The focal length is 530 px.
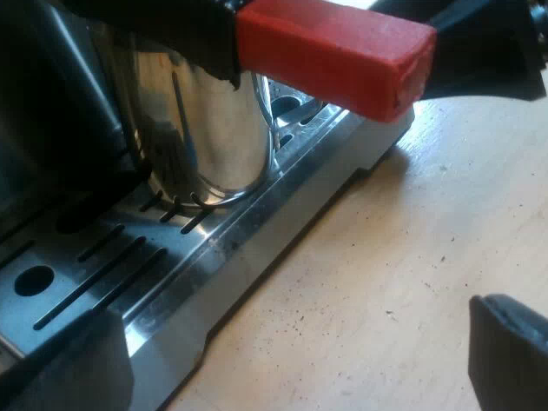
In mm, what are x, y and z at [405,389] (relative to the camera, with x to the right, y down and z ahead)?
(66, 92, 262)

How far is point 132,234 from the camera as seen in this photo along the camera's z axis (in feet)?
0.91

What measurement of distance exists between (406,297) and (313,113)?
129 millimetres

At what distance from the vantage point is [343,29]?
0.414 ft

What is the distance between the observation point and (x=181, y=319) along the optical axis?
0.25m

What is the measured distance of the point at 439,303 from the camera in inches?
11.66

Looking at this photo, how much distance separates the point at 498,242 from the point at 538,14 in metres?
0.16

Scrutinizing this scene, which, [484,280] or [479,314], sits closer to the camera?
[479,314]

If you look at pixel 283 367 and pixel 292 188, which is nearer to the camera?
pixel 283 367

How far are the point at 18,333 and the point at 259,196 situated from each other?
0.13 metres

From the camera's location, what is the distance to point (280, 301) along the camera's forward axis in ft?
1.00

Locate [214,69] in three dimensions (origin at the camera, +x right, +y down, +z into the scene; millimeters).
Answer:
(-17, -38, 149)

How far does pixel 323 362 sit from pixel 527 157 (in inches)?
8.66

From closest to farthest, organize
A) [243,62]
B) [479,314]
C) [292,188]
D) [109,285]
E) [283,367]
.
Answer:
[479,314] → [243,62] → [109,285] → [283,367] → [292,188]

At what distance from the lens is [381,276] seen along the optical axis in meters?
0.31

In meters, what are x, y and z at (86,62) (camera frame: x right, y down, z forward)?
(-0.105, -0.079, 0.300)

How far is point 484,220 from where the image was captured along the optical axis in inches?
13.33

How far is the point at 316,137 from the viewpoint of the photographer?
12.66 inches

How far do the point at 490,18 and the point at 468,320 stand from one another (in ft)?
0.52

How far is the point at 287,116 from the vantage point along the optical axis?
1.119ft

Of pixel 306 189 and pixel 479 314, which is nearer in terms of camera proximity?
pixel 479 314

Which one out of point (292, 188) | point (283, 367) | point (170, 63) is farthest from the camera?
point (292, 188)

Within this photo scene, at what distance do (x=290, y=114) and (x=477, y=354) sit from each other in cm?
25.0
